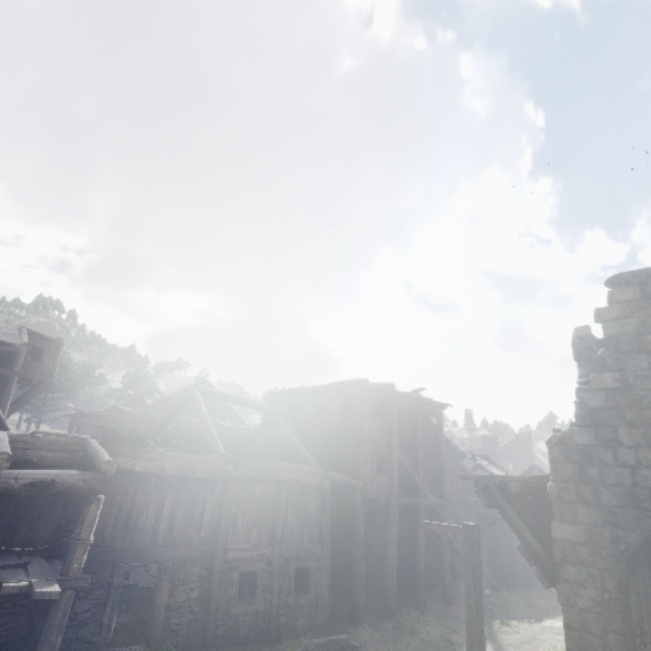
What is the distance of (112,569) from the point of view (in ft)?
43.5

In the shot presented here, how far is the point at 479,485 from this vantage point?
1135cm

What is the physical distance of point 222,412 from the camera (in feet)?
121

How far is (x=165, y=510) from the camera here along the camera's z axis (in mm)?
14576

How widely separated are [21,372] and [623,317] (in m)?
29.5

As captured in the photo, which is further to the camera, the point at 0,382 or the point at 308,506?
the point at 0,382

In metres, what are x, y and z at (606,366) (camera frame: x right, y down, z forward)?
(6.68, 0.98, 9.76)

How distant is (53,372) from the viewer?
96.5 feet

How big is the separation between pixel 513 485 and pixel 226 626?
10926 millimetres

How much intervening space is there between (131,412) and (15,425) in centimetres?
3220

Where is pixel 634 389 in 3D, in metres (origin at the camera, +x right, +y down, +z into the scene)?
(6.99, 1.44, 9.27)

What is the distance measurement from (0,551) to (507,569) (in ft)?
93.4

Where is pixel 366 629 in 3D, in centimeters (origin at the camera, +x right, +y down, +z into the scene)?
(180, 1266, 1820)

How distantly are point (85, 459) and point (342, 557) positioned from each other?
49.7ft

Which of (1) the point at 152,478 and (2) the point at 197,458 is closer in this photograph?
(1) the point at 152,478

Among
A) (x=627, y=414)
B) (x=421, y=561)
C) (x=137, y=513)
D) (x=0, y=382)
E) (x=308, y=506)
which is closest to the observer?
(x=627, y=414)

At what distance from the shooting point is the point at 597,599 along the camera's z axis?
347 inches

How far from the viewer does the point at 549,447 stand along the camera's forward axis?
33.4ft

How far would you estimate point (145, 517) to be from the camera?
14.1m

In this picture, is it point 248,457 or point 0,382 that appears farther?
point 0,382

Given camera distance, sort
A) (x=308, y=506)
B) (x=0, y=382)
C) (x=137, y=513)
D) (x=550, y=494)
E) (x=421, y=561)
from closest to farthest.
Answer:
(x=550, y=494) < (x=137, y=513) < (x=308, y=506) < (x=421, y=561) < (x=0, y=382)

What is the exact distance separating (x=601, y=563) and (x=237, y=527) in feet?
38.2

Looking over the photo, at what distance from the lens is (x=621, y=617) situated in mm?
8550
